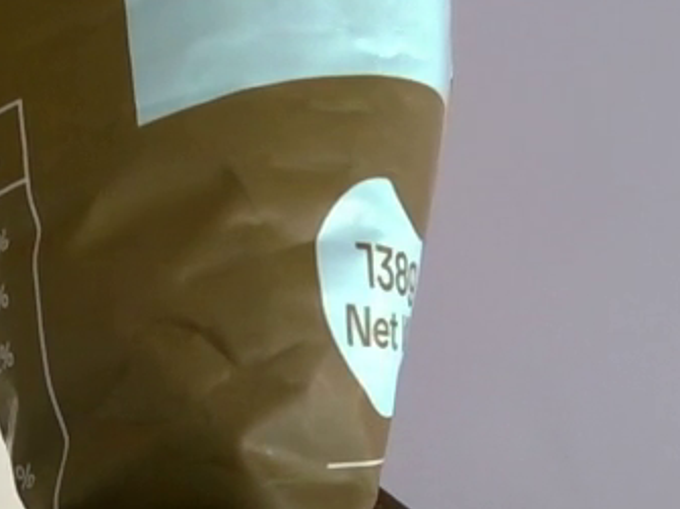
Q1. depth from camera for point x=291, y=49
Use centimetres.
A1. approximately 9.2 centimeters

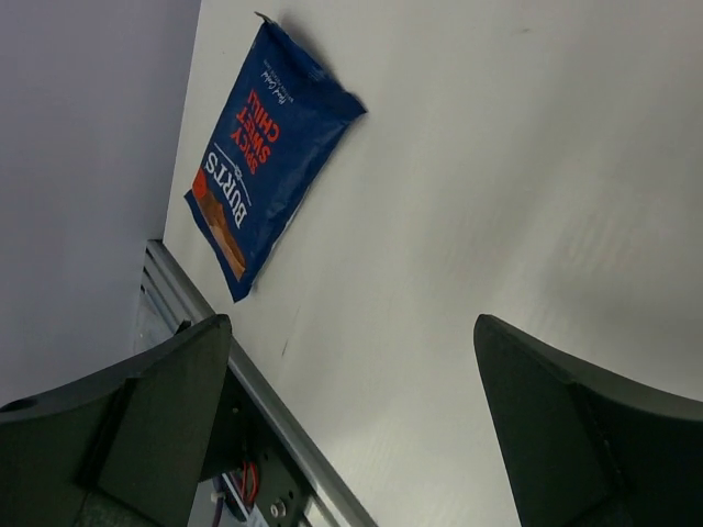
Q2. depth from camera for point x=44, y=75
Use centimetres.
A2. approximately 42.6 centimeters

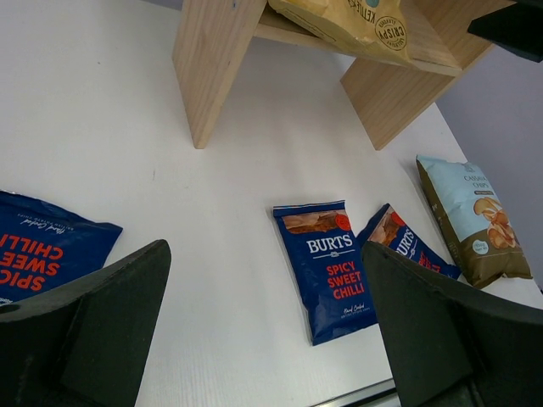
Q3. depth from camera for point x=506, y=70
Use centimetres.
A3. approximately 83.1 centimeters

